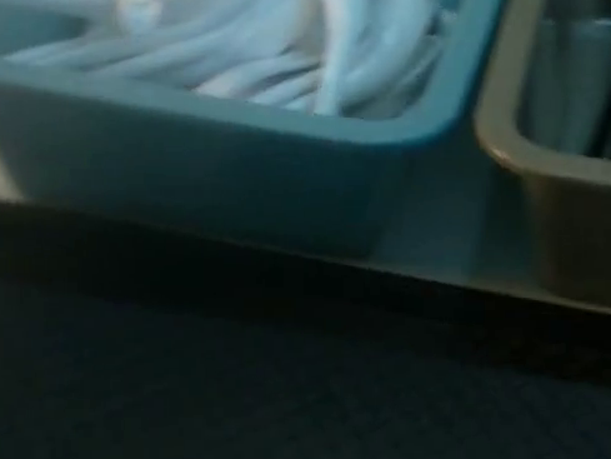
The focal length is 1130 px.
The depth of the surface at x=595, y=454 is 397 millimeters.
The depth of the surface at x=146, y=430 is 415 millimeters.
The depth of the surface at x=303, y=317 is 456 millimeters.
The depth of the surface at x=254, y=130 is 424 millimeters.
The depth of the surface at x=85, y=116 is 463 millimeters.
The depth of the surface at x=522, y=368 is 432 millimeters.
